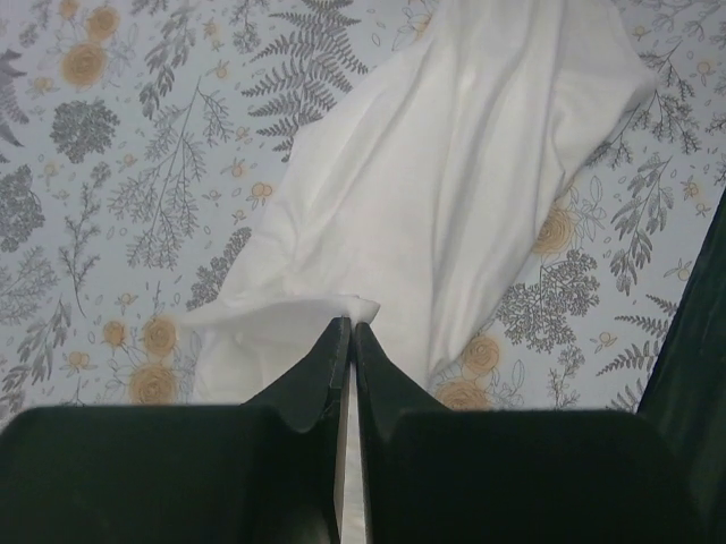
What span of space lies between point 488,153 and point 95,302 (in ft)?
1.101

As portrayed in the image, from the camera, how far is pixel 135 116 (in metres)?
0.376

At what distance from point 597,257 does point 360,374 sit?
294 millimetres

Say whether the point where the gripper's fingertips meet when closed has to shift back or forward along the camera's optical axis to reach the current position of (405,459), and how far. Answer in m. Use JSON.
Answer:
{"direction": "back", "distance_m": 0.116}

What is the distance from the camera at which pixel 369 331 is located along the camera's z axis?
12.9cm

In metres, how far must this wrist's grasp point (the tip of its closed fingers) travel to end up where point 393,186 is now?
0.193

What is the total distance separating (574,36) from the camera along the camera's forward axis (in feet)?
1.134

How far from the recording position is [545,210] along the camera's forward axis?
31.8 centimetres

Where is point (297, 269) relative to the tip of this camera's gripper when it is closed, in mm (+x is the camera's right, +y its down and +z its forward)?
(-42, -23, 193)

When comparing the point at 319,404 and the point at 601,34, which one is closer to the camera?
the point at 319,404

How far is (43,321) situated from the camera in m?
0.364

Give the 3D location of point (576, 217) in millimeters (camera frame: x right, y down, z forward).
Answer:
(167, -44, 332)

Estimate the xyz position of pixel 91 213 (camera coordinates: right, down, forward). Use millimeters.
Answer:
(-221, -52, 370)

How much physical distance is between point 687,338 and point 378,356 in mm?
314

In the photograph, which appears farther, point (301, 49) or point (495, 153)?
point (301, 49)

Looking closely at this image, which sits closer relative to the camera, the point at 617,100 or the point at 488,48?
the point at 617,100

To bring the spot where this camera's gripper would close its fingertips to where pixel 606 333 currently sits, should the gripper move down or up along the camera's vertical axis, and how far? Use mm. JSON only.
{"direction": "down", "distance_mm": 24}

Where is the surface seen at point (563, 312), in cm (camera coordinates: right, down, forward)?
(15.3, 2.6, 32.5)

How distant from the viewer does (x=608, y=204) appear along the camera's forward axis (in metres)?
0.330

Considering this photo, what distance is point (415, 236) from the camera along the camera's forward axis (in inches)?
12.44

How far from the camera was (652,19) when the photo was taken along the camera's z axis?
1.121 ft

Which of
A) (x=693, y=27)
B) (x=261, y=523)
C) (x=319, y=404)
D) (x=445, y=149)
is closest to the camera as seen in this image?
(x=261, y=523)

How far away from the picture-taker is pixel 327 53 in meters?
0.365

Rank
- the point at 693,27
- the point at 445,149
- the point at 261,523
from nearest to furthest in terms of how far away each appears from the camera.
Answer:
the point at 261,523 < the point at 445,149 < the point at 693,27

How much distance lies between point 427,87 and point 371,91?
4.4 cm

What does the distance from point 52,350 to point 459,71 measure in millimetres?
395

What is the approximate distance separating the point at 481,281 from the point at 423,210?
70mm
